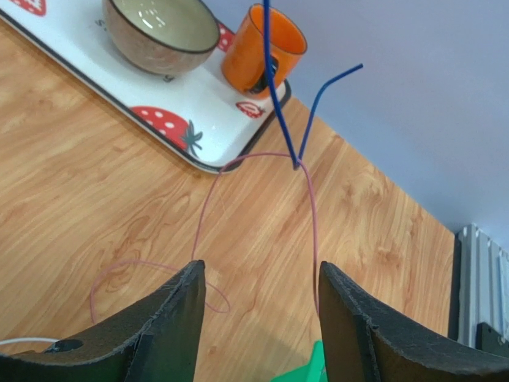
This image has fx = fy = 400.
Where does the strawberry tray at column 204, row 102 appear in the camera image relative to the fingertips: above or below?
Above.
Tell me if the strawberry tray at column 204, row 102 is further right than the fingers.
nope
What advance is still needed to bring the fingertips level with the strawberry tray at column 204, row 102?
Approximately 345 mm.
